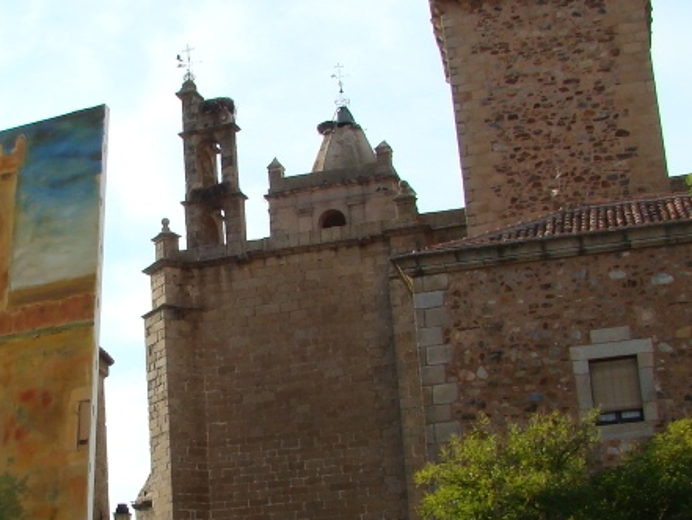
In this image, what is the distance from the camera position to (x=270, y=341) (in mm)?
29974

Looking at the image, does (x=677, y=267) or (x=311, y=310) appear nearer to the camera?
(x=677, y=267)

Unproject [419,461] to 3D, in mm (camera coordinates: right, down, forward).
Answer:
(1429, 3891, 27508)

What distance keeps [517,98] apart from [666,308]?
33.1ft

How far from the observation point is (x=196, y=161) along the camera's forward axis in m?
33.2

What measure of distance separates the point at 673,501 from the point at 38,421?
12388mm

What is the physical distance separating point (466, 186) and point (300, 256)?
4282mm

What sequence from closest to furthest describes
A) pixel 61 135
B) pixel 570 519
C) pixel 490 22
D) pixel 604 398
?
pixel 61 135, pixel 570 519, pixel 604 398, pixel 490 22

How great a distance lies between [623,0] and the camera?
94.0ft

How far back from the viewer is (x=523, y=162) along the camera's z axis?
2794 cm

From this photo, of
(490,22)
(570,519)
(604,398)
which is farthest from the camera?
(490,22)

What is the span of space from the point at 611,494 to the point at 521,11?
14.8 m

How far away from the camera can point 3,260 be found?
5246 millimetres

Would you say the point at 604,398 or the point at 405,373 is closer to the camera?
the point at 604,398

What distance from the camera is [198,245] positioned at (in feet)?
103

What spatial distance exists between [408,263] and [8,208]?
14.2m

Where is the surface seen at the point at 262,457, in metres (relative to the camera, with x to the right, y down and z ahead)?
(-1.71, 4.09, 29.16)

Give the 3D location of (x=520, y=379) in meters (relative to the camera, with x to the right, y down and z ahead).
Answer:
(2.28, 1.58, 18.92)

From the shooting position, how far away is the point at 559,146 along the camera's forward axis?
27990 millimetres

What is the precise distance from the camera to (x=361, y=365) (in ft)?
96.5

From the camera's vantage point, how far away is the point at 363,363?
29434 mm

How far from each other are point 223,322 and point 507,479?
14832mm
